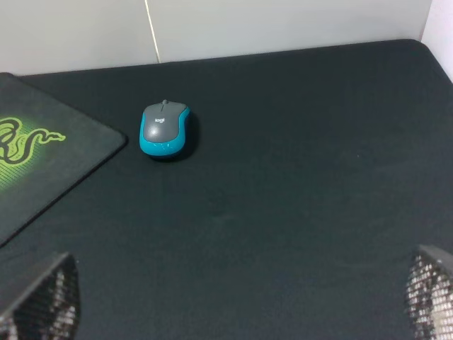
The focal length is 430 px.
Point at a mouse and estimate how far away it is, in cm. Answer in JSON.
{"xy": [164, 120], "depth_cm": 50.1}
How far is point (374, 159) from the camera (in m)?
0.482
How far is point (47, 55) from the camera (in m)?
0.636
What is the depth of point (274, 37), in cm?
62.9
